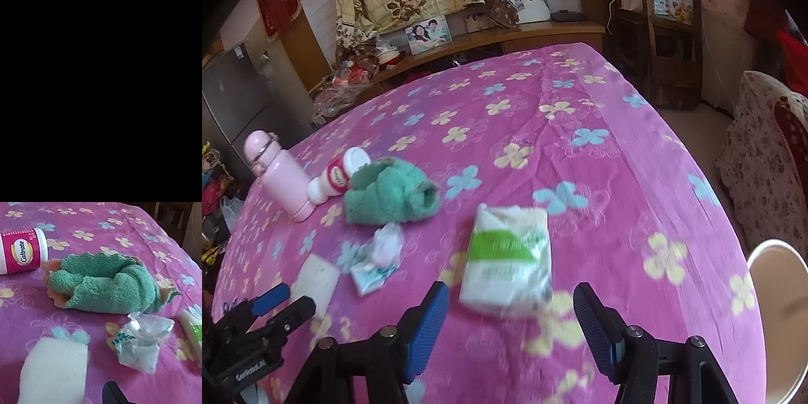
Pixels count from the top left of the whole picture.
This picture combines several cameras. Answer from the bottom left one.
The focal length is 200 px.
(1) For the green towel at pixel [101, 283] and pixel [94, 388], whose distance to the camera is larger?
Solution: the green towel at pixel [101, 283]
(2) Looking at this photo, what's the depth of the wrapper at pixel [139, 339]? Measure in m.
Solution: 0.162 m
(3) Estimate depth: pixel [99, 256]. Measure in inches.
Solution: 7.7 in
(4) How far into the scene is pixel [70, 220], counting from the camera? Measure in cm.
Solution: 37.8 cm
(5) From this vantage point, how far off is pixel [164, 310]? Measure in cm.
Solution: 24.9 cm
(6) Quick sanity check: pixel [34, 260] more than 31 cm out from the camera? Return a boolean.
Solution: false
